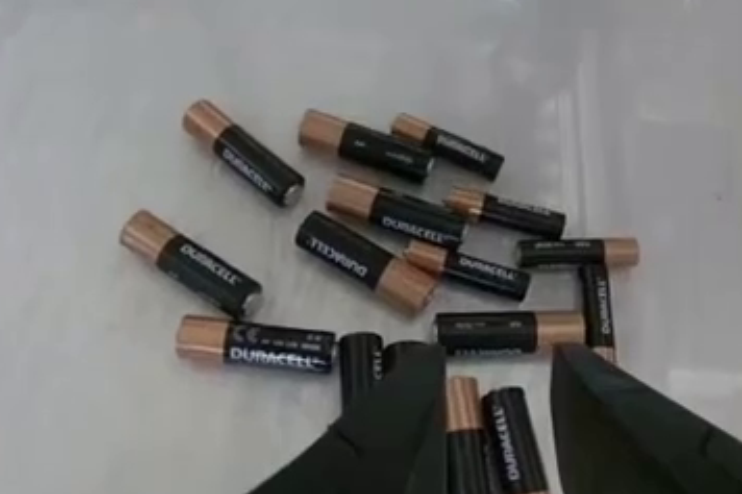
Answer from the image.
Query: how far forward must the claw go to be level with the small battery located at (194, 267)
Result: 4.1in
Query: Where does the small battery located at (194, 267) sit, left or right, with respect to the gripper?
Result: left
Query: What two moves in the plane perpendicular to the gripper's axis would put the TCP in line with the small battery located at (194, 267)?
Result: 3.4in left / 0.8in down
